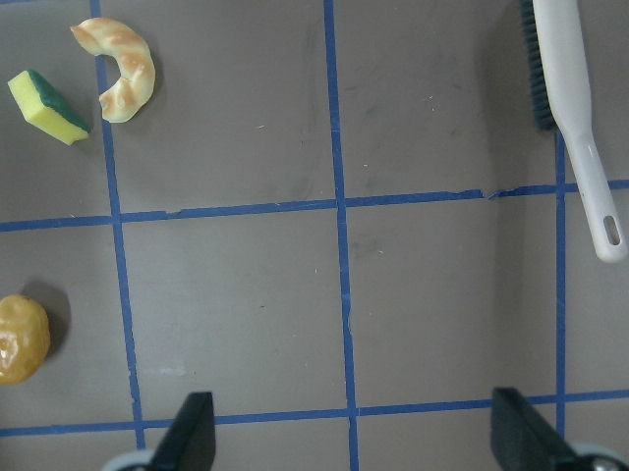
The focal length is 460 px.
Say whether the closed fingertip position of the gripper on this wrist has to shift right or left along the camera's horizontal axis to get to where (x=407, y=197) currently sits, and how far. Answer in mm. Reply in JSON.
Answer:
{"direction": "right", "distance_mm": 87}

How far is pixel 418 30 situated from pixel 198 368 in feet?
1.44

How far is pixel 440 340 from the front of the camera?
511 millimetres

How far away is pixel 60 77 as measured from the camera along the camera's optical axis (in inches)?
19.13

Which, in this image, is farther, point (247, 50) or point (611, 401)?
point (611, 401)

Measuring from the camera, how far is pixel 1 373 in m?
0.46

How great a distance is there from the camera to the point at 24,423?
0.53 metres

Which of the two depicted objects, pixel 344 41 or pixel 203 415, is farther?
pixel 344 41

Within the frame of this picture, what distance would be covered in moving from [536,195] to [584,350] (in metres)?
0.18

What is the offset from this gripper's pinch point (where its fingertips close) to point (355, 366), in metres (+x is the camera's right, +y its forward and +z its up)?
(0.032, 0.355, -0.089)

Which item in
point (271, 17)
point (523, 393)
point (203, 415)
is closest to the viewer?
point (203, 415)

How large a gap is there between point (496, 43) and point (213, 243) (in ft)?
1.21

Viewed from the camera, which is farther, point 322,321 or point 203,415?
point 322,321

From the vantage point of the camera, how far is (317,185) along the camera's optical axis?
0.49 meters

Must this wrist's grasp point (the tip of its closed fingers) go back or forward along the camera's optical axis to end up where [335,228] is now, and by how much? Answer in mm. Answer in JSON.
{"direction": "forward", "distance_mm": 337}

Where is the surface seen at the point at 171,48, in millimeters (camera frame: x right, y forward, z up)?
(-152, 480, 199)

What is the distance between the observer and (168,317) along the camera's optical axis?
510 mm

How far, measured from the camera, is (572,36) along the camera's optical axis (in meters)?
0.42

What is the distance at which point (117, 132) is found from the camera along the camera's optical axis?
1.609 feet

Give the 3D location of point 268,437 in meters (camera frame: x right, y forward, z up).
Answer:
(-0.054, 0.525, -0.231)

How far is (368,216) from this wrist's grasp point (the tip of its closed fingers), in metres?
0.35

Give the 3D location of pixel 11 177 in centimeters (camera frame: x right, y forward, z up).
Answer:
(-33.2, 49.6, 6.6)

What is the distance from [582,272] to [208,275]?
412 millimetres

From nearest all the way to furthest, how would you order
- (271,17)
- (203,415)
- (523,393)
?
(203,415), (271,17), (523,393)

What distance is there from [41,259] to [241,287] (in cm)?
22.3

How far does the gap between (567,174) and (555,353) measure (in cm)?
20.1

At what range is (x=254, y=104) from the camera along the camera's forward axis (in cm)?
48.4
